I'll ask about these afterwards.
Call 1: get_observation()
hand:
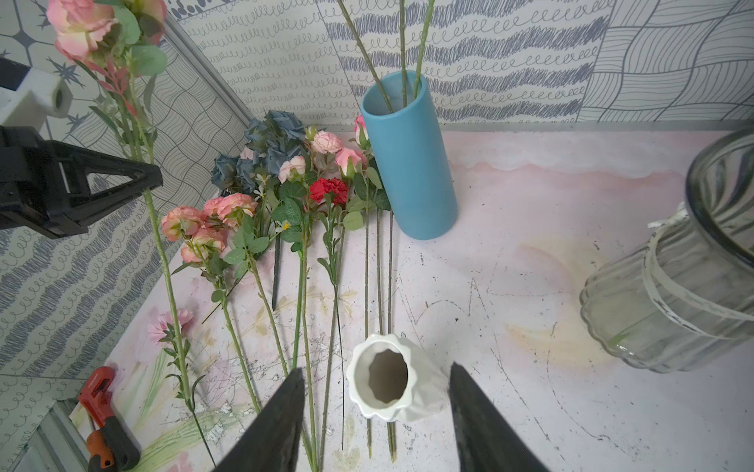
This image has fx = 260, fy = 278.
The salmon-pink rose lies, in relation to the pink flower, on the left side of it in the image.
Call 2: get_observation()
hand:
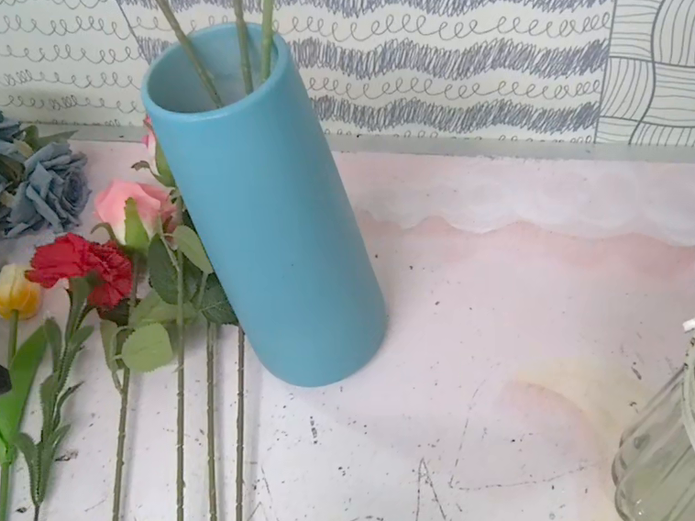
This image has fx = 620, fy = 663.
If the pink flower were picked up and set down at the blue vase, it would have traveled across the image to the right.
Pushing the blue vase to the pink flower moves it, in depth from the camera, farther
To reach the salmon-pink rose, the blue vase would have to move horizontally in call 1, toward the left.
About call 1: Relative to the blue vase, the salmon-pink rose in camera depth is farther.
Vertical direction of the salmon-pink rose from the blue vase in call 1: down
